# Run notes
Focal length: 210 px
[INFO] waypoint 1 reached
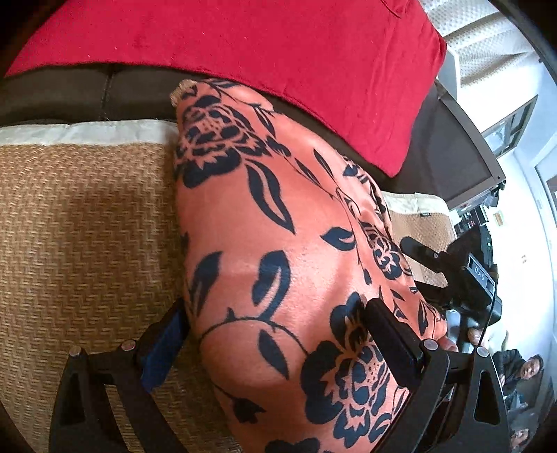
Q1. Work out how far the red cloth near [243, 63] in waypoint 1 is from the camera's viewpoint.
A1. about 18.9cm

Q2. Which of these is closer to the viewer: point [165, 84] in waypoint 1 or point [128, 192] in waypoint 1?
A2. point [128, 192] in waypoint 1

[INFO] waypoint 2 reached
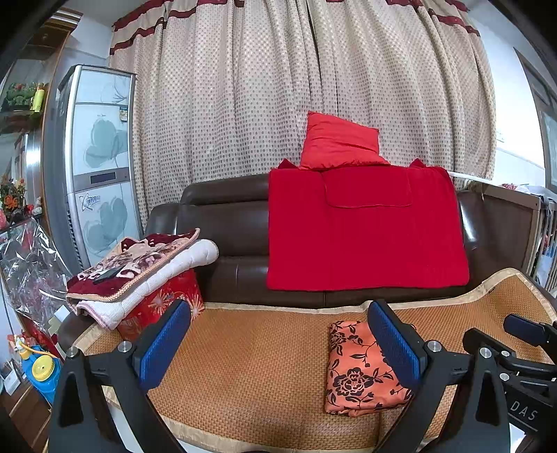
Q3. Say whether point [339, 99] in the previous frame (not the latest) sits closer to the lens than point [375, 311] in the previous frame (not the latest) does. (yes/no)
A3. no

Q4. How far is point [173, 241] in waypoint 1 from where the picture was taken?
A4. about 13.2cm

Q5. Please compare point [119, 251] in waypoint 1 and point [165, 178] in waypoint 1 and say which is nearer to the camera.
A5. point [119, 251] in waypoint 1

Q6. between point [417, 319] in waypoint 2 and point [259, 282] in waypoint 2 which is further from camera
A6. point [259, 282] in waypoint 2

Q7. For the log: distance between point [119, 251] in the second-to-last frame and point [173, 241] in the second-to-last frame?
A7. about 3.9cm

